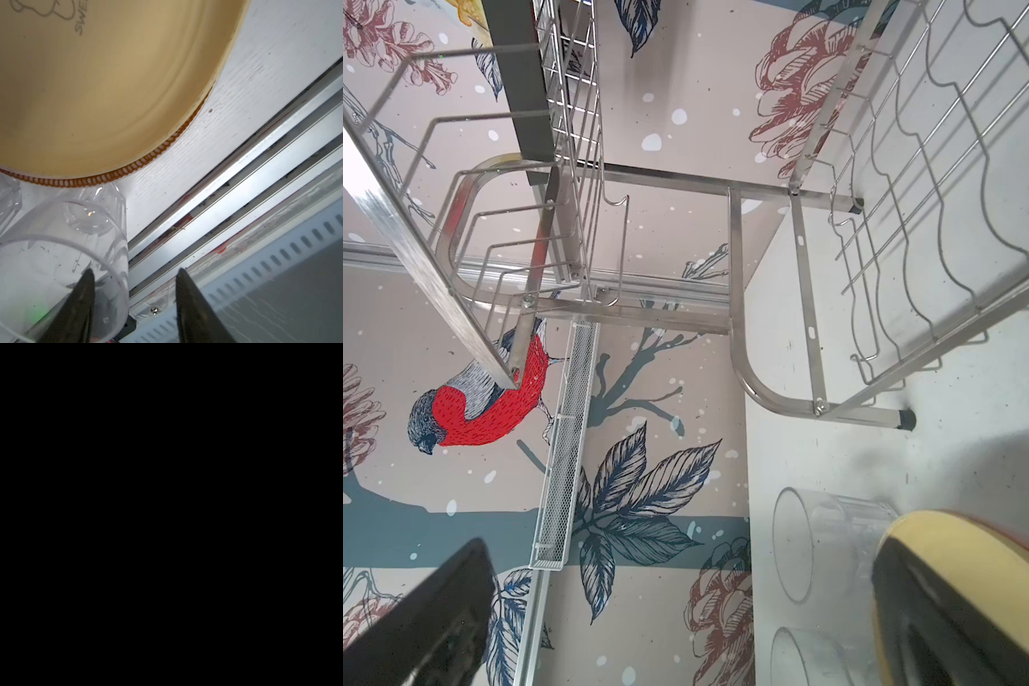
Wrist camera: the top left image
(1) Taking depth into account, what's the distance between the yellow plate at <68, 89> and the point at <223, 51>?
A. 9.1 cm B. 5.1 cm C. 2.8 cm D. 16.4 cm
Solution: A.
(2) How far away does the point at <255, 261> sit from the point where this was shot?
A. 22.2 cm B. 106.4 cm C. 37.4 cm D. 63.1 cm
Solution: A.
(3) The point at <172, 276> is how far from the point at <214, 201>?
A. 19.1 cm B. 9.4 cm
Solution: B.
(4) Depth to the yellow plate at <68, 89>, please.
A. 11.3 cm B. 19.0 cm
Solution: A.
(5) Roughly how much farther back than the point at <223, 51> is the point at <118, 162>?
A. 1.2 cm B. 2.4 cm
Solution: B.
